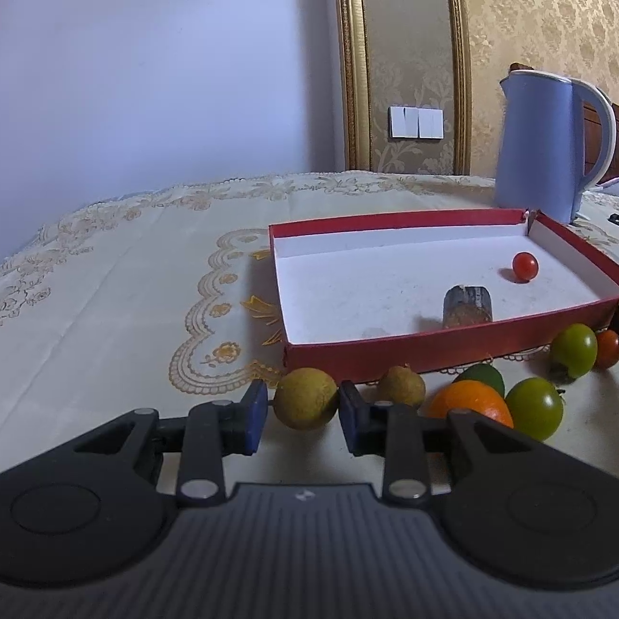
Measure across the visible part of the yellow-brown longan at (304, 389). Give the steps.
Real span ≈ 2.7 cm
Edge pixels: (304, 367), (304, 430)
Span in pixels = 430 − 367 = 63 px
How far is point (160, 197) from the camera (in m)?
0.635
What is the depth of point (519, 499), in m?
0.050
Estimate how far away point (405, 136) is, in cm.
90.8
